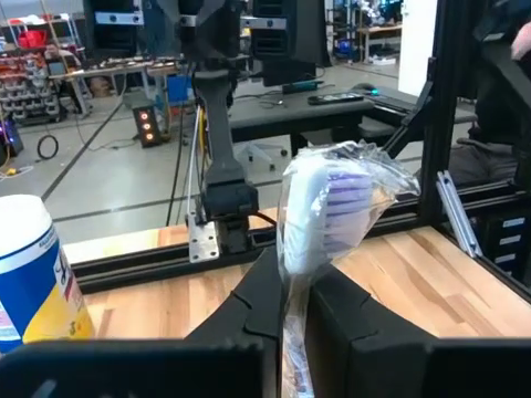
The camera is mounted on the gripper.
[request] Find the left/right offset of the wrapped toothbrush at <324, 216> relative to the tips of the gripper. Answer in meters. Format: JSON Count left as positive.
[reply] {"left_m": -0.004}
